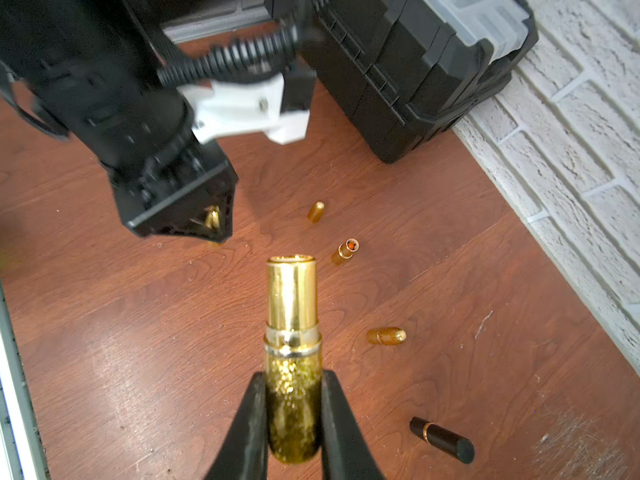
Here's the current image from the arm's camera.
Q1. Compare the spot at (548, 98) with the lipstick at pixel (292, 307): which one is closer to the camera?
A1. The lipstick at pixel (292, 307) sits closer.

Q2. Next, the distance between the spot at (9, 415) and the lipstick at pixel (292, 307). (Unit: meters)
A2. Approximately 0.382m.

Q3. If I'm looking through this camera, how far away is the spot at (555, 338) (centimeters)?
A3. 43.4cm, roughly.

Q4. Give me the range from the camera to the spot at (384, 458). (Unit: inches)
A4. Looks like 12.9in.

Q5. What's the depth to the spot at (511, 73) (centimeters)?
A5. Maybe 44.7cm.

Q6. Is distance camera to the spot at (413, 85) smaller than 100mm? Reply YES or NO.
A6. NO

